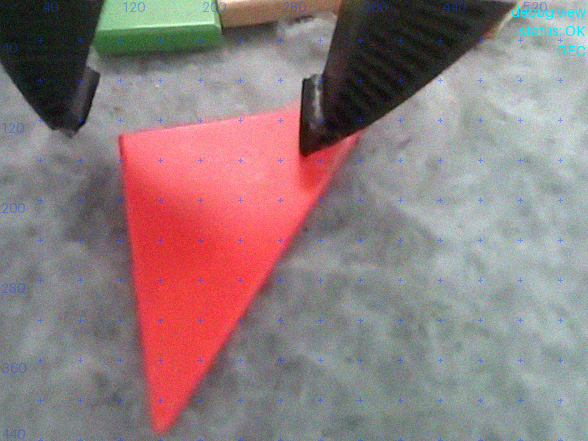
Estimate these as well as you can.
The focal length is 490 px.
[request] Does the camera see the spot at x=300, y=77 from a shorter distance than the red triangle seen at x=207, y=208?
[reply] No.
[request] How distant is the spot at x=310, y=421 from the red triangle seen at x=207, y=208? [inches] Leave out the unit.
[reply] 2.0
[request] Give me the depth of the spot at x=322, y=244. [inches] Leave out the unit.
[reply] 4.6
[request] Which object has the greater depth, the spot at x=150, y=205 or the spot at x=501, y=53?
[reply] spot at x=501, y=53
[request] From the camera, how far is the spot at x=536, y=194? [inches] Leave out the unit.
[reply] 5.0
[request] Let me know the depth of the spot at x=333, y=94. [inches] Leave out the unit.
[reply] 4.1
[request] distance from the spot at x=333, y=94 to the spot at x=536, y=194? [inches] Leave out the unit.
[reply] 2.4
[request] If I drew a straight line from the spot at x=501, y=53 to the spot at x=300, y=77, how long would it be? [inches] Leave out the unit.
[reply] 2.4
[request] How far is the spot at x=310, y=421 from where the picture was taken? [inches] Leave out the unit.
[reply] 3.9
